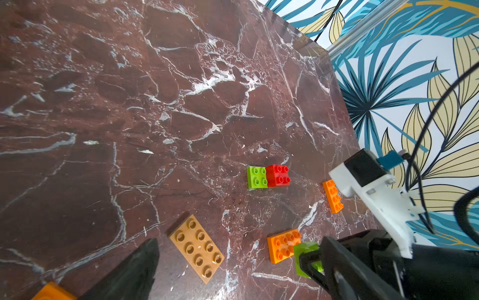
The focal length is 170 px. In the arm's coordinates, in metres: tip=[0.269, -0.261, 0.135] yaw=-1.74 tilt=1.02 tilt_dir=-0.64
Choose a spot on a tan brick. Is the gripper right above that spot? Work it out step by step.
Tan brick: pixel (198, 248)
Going straight down, the gripper lands at: (176, 235)
Error right in the picture: about 0.026 m
Error up in the picture: about -0.013 m
Picture right, in the arm's axes = (cos(yaw), sin(yaw)) = (cos(-1.74), sin(-1.74)) = (-0.168, -0.986)
Picture up, in the arm's axes = (-sin(yaw), cos(yaw)) = (0.986, -0.168)
Move = error right * picture right + error up * picture up = 0.026 * (-0.168, -0.986) + (-0.013) * (0.986, -0.168) = (-0.017, -0.023) m
New position = tip + move = (0.269, -0.261) + (-0.017, -0.023) = (0.252, -0.284) m
Length of the move = sqrt((-0.017)^2 + (-0.023)^2) = 0.029 m
Lined up (within 0.02 m)? 0.029 >= 0.02, so no
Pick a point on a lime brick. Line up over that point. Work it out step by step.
Lime brick: pixel (299, 251)
Going straight down, the gripper lands at: (176, 235)
Error right in the picture: about 0.151 m
Error up in the picture: about -0.021 m
Picture right, in the arm's axes = (cos(yaw), sin(yaw)) = (cos(-1.74), sin(-1.74)) = (-0.168, -0.986)
Picture up, in the arm's axes = (-sin(yaw), cos(yaw)) = (0.986, -0.168)
Move = error right * picture right + error up * picture up = 0.151 * (-0.168, -0.986) + (-0.021) * (0.986, -0.168) = (-0.046, -0.145) m
New position = tip + move = (0.269, -0.261) + (-0.046, -0.145) = (0.223, -0.406) m
Length of the move = sqrt((-0.046)^2 + (-0.145)^2) = 0.152 m
Lined up before moving (within 0.02 m)? 0.152 >= 0.02, so no
